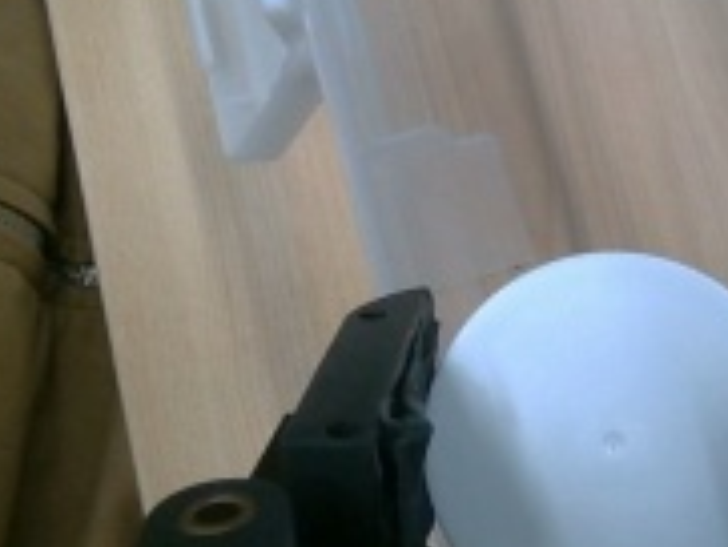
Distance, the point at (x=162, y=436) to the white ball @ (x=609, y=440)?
7.4 inches

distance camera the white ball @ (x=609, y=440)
3.0 inches

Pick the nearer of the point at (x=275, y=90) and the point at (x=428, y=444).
The point at (x=428, y=444)

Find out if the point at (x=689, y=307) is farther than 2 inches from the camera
Yes

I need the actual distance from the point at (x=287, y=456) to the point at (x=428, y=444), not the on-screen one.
0.6 inches

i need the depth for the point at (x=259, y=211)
9.9 inches

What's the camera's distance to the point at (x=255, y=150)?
7.6 inches

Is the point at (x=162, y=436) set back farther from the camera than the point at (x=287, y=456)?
Yes

